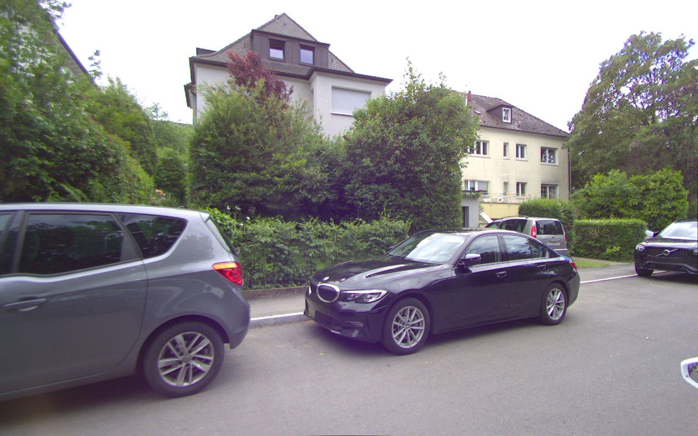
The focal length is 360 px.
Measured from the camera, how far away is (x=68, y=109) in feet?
20.3

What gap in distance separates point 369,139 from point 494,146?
19011mm

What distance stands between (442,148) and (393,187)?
7.16ft

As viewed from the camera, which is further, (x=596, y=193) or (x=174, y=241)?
(x=596, y=193)

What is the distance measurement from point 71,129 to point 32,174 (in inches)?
36.4

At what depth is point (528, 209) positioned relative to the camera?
47.4ft

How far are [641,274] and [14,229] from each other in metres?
13.7

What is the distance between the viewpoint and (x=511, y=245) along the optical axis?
622 cm

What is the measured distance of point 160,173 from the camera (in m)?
22.1

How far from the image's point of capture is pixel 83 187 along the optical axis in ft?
19.2

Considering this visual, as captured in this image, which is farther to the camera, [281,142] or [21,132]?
[281,142]

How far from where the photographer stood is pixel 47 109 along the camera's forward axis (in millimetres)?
5674

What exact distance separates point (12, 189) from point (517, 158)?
1170 inches

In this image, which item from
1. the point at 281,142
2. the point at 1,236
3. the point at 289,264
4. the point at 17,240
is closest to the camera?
the point at 1,236

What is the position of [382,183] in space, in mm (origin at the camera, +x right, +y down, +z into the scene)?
(1033, -1176, 11876)

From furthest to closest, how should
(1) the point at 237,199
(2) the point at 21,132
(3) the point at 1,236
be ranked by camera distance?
(1) the point at 237,199, (2) the point at 21,132, (3) the point at 1,236

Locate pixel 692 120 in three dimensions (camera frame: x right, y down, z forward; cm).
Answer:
(2016, -571, 2116)

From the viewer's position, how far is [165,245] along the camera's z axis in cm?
308

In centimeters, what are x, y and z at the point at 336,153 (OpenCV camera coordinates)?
(-61, -256, 1419)

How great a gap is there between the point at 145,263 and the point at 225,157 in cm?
857

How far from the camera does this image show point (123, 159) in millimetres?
6579

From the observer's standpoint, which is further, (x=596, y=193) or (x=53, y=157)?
(x=596, y=193)

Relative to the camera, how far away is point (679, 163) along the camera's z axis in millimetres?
21499
